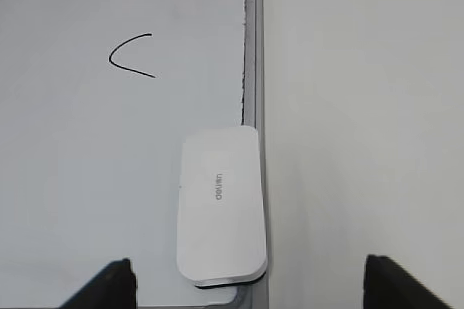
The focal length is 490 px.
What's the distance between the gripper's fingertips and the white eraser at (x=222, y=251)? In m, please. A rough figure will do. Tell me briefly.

roughly 0.20 m

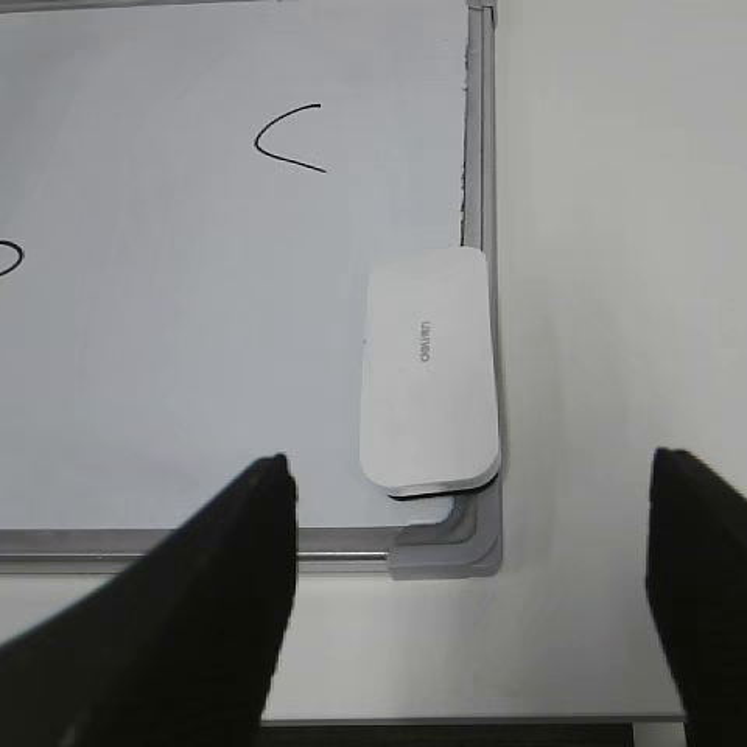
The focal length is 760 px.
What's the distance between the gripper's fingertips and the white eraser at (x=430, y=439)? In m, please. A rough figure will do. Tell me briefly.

roughly 0.20 m

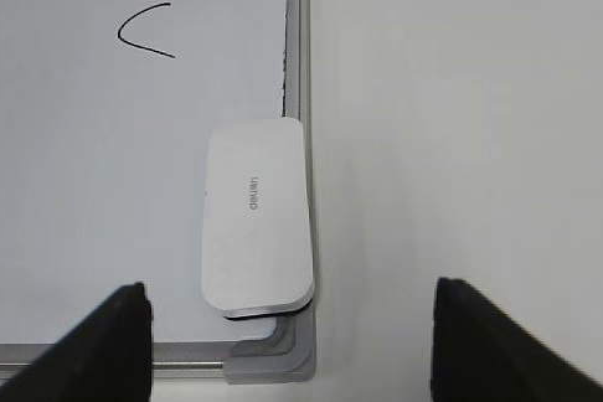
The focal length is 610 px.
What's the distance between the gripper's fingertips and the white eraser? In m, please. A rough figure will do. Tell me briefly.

roughly 0.21 m

